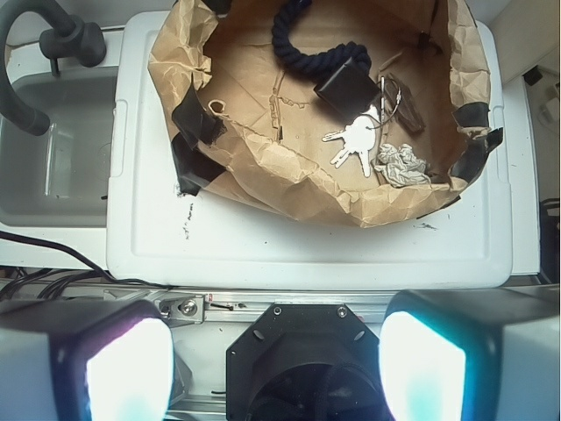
Q: What's the z-distance of the keys near (355,144) from the camera? No need to be exact.
A: 30 centimetres or so.
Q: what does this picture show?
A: a gripper's view looking down at an open brown paper bag holding keys, a dark rope with a black block-like piece and some string, on a white plastic surface beside a grey sink.
Q: Please determine how far apart point (172,86) and the sink near (53,149) are. No need to be exact.
A: roughly 20 centimetres
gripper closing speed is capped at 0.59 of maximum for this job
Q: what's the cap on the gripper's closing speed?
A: 0.59 of maximum
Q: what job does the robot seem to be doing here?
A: probably picking items out of a paper bag
Q: Find the depth of the point near (405,104). No need to be exact.
A: That's 29 centimetres.
